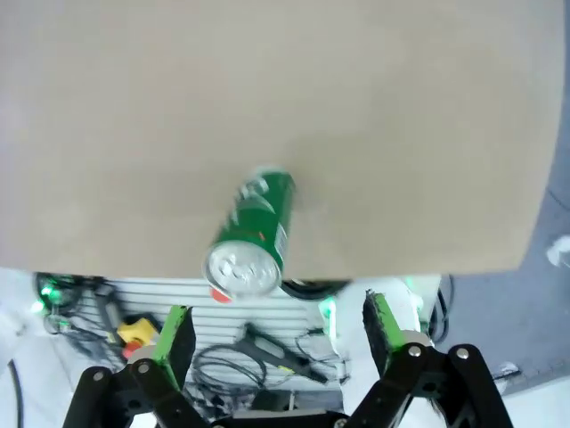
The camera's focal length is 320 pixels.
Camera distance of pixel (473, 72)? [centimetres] It's 23.2 centimetres away.
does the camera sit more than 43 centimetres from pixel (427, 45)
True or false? False
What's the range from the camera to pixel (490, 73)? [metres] Roughly 0.229 metres from the viewpoint.
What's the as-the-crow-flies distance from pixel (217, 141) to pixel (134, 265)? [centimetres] I get 21.8 centimetres.
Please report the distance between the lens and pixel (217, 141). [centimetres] Looks like 29.9 centimetres.
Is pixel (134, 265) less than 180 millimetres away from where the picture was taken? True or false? False
